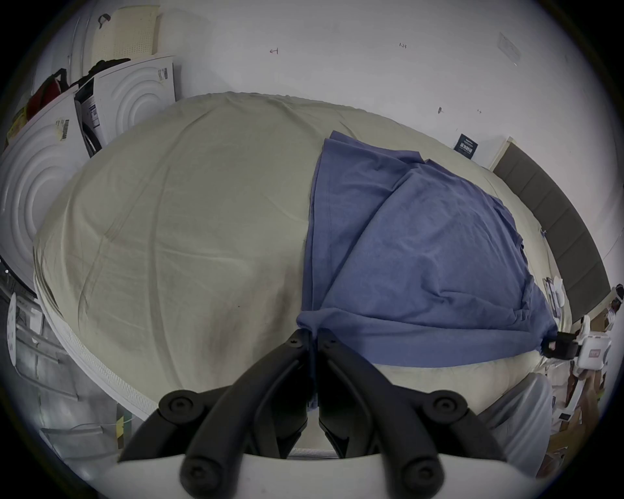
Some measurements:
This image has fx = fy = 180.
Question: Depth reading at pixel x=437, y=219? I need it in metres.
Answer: Approximately 0.248 m.

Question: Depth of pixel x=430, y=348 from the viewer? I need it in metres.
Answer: Approximately 0.140 m.

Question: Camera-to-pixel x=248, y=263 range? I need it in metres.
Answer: Approximately 0.166 m.

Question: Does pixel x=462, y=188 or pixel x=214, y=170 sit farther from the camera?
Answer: Pixel x=462, y=188.

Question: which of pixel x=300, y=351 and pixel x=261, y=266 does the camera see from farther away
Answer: Pixel x=261, y=266.

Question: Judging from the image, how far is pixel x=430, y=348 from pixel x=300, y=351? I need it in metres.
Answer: Approximately 0.143 m.

